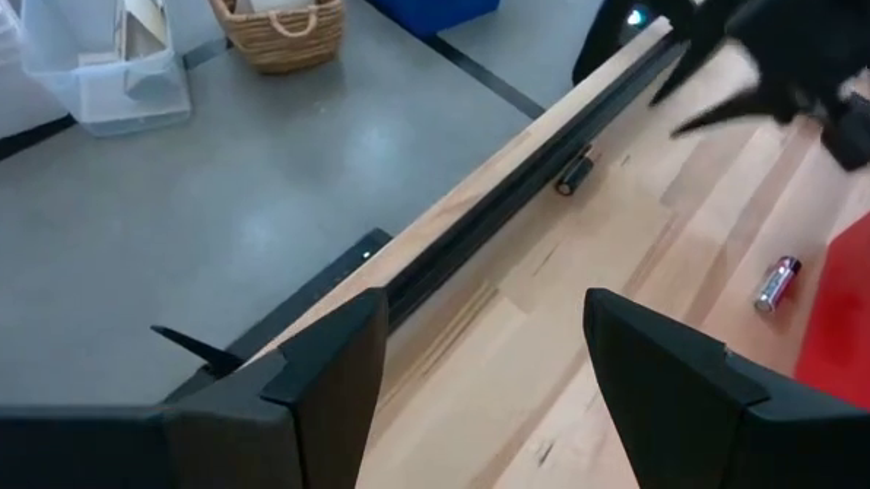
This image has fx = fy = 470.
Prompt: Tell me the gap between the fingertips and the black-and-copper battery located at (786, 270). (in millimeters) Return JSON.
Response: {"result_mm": 308}

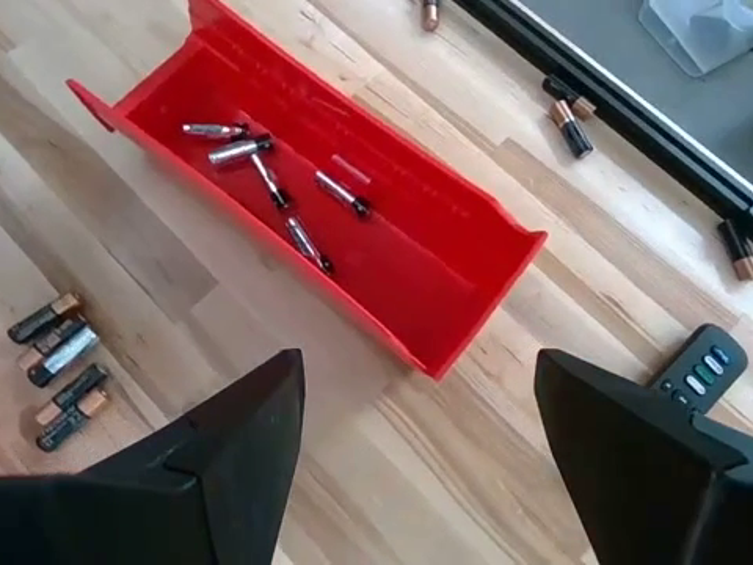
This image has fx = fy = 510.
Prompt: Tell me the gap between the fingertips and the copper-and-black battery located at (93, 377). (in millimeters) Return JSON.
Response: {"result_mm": 311}

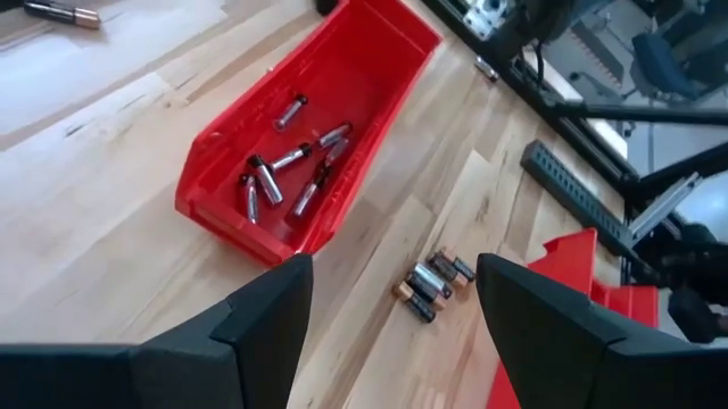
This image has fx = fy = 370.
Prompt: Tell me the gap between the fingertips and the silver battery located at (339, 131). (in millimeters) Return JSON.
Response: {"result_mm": 297}

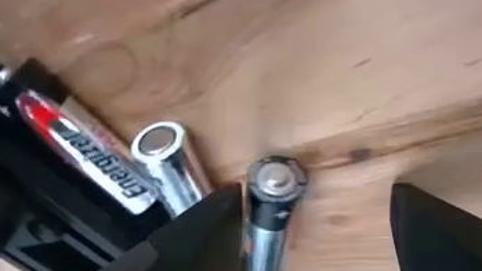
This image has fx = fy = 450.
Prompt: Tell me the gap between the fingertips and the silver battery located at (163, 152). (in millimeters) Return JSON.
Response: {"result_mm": 43}

